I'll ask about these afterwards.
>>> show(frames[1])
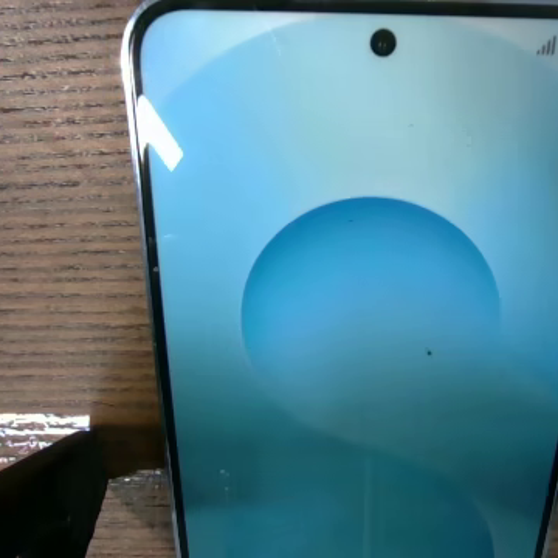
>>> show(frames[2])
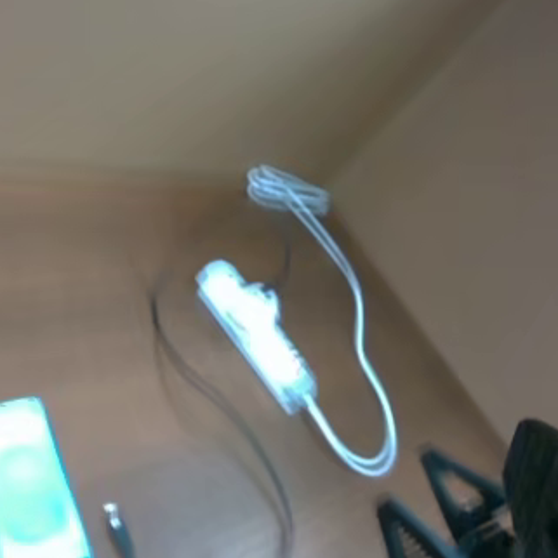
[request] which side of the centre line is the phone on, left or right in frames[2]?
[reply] left
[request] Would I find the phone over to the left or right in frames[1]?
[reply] right
